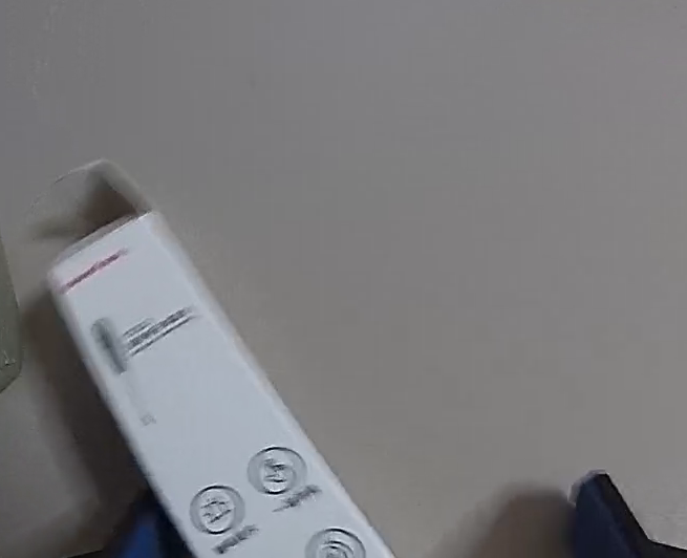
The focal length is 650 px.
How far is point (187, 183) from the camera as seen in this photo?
176 millimetres

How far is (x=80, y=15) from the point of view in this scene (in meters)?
0.239

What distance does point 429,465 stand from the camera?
0.414 ft

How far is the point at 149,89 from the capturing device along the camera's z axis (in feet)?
0.663

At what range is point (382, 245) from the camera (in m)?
0.157

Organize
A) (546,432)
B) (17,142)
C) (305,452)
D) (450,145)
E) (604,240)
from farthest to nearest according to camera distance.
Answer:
1. (17,142)
2. (450,145)
3. (604,240)
4. (546,432)
5. (305,452)

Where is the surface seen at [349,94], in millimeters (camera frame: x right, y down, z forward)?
(2, -55, 188)

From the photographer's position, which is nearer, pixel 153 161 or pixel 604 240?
pixel 604 240

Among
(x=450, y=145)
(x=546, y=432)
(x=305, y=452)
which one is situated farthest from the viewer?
(x=450, y=145)

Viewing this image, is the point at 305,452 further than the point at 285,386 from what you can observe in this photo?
No

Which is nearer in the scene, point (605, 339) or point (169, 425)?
point (169, 425)

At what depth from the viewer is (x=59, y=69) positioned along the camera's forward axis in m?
0.218

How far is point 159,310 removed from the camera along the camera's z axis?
0.392ft

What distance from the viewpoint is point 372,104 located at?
0.185 metres

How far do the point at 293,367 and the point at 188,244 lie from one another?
0.152 feet

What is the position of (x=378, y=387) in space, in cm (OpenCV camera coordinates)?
(0.7, 2.3, 13.7)

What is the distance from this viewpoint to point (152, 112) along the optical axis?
195mm

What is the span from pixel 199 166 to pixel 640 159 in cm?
12.4

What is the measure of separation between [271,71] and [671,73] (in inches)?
5.13

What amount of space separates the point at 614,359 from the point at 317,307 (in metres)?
0.069

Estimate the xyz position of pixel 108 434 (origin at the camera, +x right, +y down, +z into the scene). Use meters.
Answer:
(-0.054, 0.035, 0.137)

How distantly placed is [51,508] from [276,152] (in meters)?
0.110
